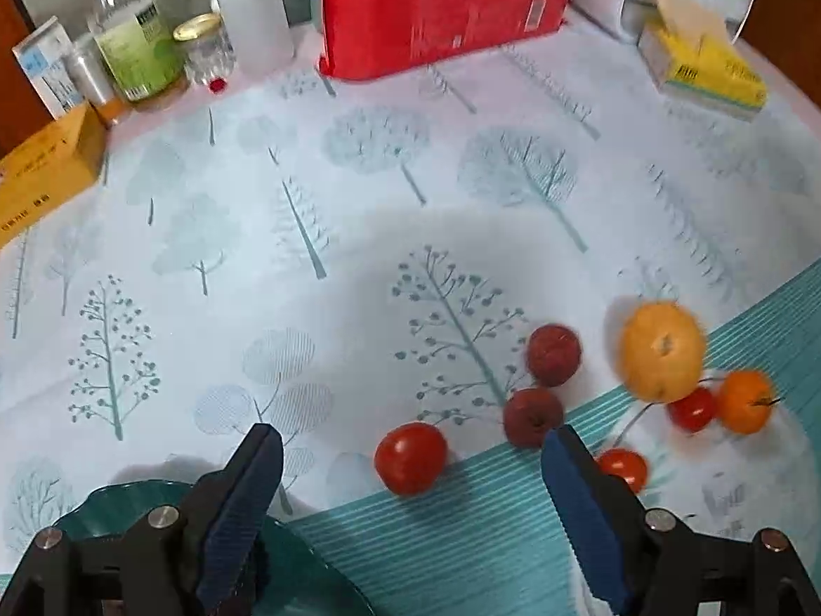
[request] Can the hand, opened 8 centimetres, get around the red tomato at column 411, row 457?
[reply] Yep
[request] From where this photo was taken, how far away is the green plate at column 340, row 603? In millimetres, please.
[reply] 165
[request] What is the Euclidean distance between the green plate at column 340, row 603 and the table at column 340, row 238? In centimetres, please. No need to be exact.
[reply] 21
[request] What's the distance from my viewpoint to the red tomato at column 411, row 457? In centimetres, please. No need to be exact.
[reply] 19
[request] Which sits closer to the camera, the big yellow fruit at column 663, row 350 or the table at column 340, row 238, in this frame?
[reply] big yellow fruit
